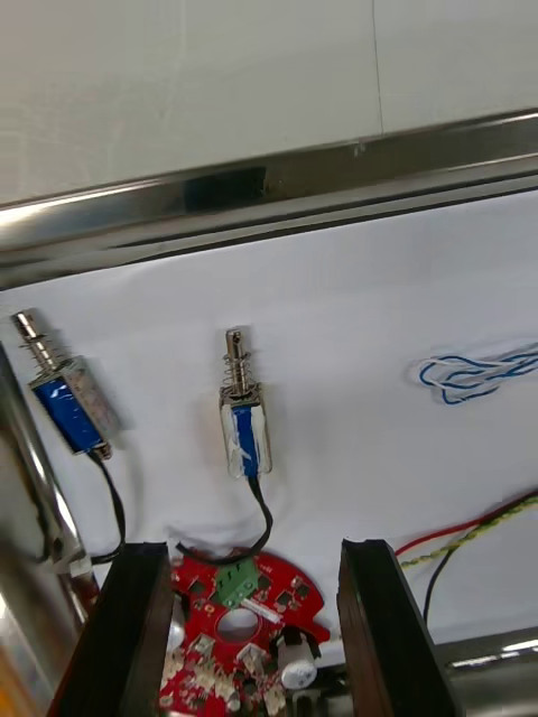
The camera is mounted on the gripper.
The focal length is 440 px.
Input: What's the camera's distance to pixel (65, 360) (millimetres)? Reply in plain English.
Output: Pixel (65, 360) lies at roughly 152 millimetres from the camera.
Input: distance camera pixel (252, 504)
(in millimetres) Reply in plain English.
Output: Pixel (252, 504) appears at a camera distance of 180 millimetres.
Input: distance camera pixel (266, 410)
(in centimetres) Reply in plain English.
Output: Along the camera's viewing axis, pixel (266, 410) is 16.6 centimetres out.
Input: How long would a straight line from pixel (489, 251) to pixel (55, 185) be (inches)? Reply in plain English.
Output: In the real scene, pixel (489, 251) and pixel (55, 185) are separated by 5.8 inches, point to point.
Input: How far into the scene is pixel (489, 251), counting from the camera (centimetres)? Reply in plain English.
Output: Pixel (489, 251) has a depth from the camera of 15.3 centimetres.
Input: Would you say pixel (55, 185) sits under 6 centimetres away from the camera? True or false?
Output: False
